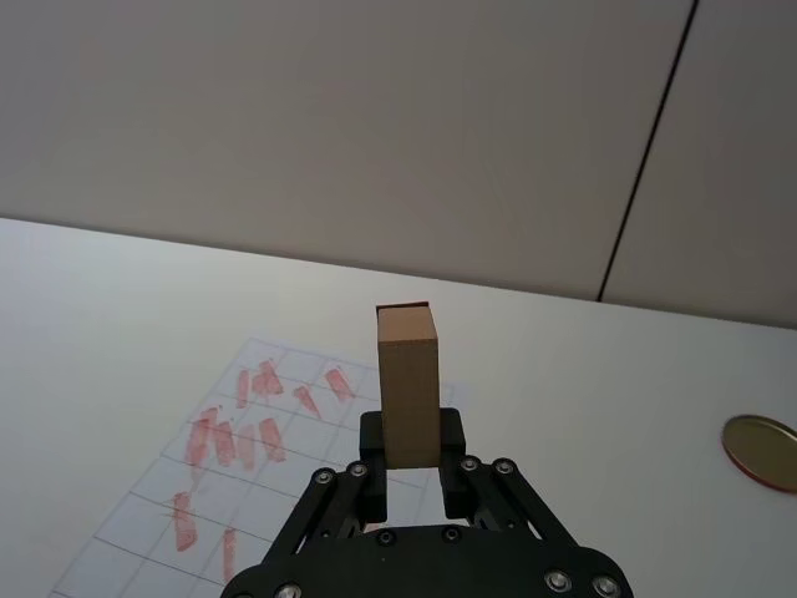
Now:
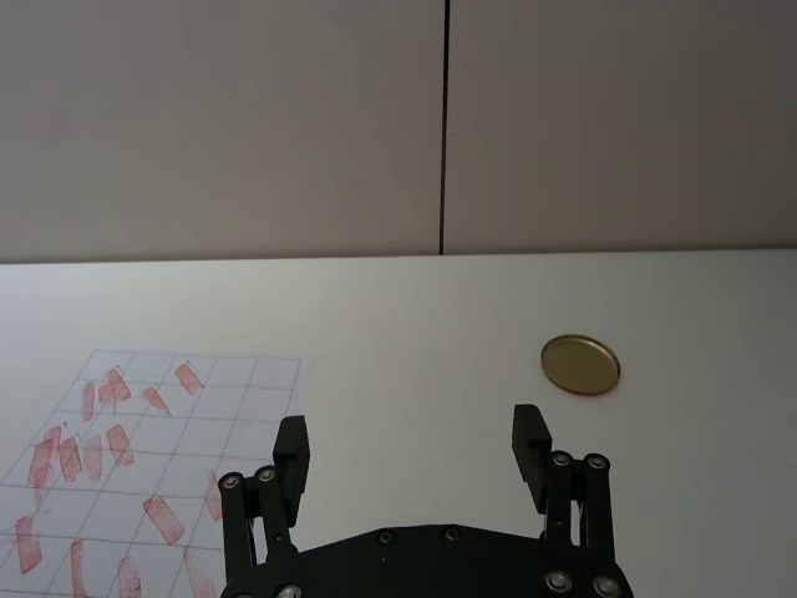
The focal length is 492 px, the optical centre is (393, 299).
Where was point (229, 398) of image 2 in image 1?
hidden
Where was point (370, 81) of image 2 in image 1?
[578, 114]
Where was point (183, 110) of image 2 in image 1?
[378, 119]
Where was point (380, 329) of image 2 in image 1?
[538, 369]
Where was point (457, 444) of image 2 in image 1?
[626, 511]
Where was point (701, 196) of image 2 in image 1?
out of view
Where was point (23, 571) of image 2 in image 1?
[178, 548]
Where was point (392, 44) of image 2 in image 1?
[614, 79]
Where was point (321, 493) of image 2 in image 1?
hidden
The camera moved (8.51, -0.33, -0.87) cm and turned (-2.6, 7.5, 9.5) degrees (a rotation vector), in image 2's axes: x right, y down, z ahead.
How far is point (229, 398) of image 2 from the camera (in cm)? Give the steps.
In image 1: hidden, so can't triangulate
Depth by eye ≈ 39.3 cm
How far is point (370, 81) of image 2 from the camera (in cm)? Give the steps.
In image 1: (578, 114)
Lens distortion: small
Corrected for the turn = (578, 114) rotated by (2.6, -7.5, -9.5) degrees = (477, 73)
Parallax in x = 477 − 370 = 107 px
Pixels from centre = 477 − 393 = 84 px
Depth = (focal length × move right − pixels from centre × move ahead) / parallax = (492 × 8.51 − 84 × (-0.87)) / 107 = (4186.92 − (-73.08)) / 107 = 4260 / 107 = 39.8 cm
